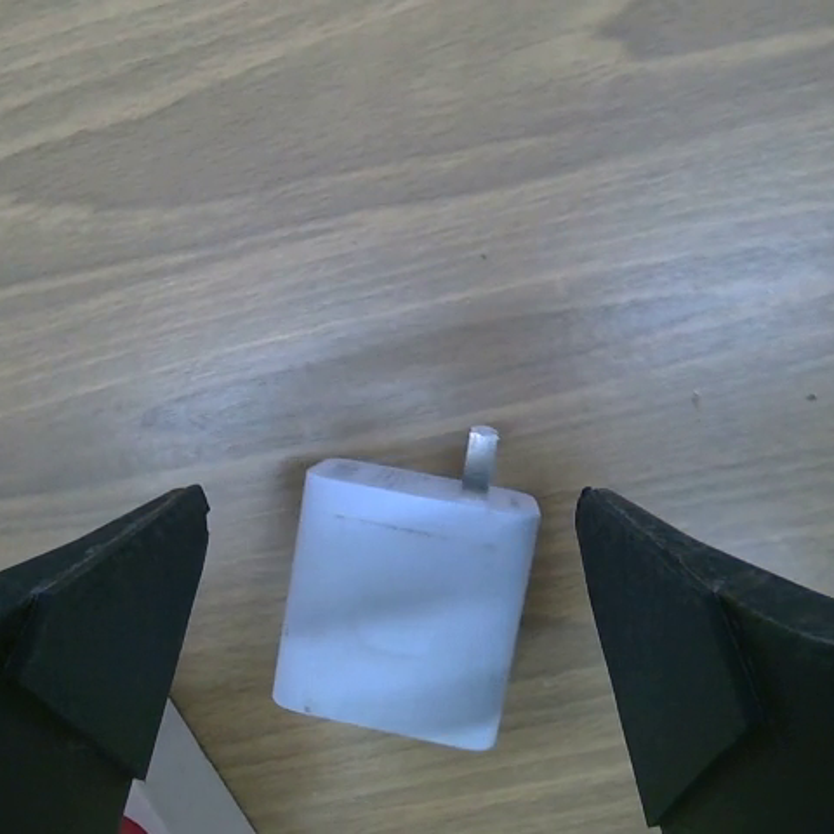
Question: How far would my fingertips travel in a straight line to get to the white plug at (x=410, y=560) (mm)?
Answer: 14 millimeters

